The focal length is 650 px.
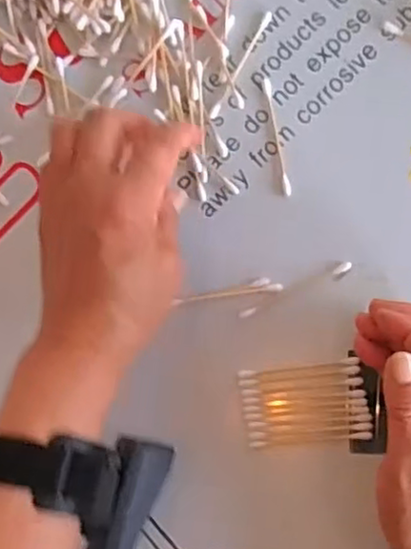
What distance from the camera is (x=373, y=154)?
0.382m

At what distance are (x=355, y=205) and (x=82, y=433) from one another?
20.0cm

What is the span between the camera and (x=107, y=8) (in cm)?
41.7

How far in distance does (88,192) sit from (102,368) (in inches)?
3.33

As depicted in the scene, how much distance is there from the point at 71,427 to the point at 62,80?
9.00 inches

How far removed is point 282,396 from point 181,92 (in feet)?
0.632

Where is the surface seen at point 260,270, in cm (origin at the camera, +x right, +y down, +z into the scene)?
(3.3, -0.2, 38.4)

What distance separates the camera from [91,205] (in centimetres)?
32.3

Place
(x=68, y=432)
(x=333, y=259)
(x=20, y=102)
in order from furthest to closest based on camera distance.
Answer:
(x=20, y=102), (x=333, y=259), (x=68, y=432)

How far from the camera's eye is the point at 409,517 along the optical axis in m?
0.285

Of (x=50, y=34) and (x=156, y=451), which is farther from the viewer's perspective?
(x=50, y=34)

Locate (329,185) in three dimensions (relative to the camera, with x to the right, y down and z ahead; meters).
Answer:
(0.074, -0.052, 0.385)

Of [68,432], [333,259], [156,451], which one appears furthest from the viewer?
[333,259]

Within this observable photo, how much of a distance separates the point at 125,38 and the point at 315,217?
0.163 metres

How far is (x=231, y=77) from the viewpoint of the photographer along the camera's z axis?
0.406m

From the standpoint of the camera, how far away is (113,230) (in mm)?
314

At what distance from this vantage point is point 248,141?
0.400 m

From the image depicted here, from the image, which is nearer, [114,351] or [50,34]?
[114,351]

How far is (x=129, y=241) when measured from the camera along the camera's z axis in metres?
0.317

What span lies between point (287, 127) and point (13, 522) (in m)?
0.263

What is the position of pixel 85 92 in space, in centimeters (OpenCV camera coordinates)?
(-7.3, -11.1, 42.6)

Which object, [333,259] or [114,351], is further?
[333,259]

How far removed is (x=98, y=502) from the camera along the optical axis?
317 mm
